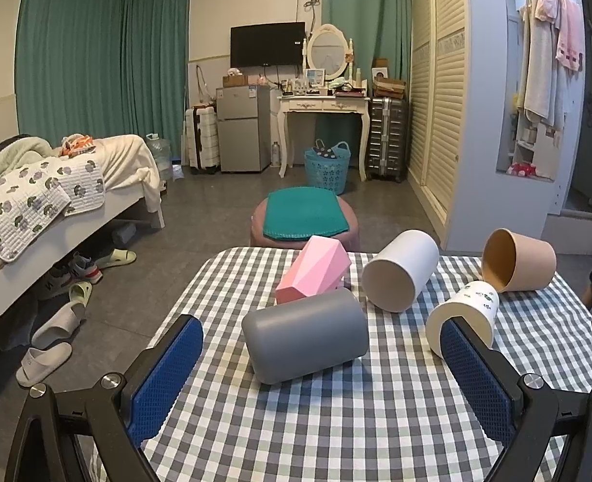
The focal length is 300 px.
| the grey cup near [305, 341] / the spot at [411, 193] distance (centimetres) | 218.8 |
| how much farther the green cushion near [305, 220] is than the plain white cup near [399, 276] (centimetres) | 36.2 |
| the checked tablecloth near [332, 436] distance from viewpoint (centimetres) | 20.3 |
| lens-to-grey cup near [305, 341] distance (centimetres) | 23.4 |
| which nearer the spot at [411, 193] or the pink faceted cup near [315, 269] | pink faceted cup near [315, 269] |
| proximity winner the spot at [385, 28] vs the spot at [214, 339] | spot at [214, 339] |
| sensor-to-tan cup near [520, 261] distance (centimetres) | 28.8 |
